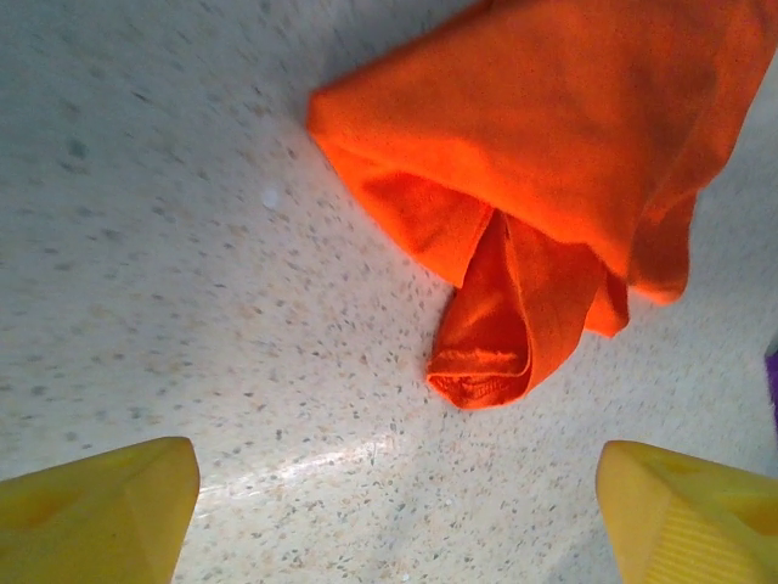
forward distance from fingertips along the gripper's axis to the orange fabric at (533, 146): 5 in.
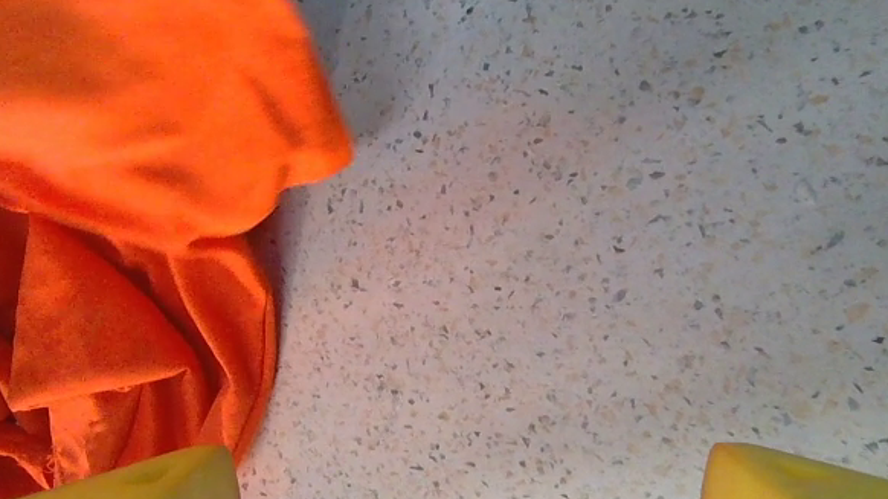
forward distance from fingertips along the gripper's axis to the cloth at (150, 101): 4 in.
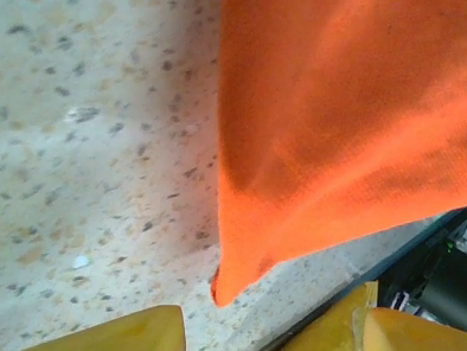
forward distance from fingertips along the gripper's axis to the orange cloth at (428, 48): 3 in.
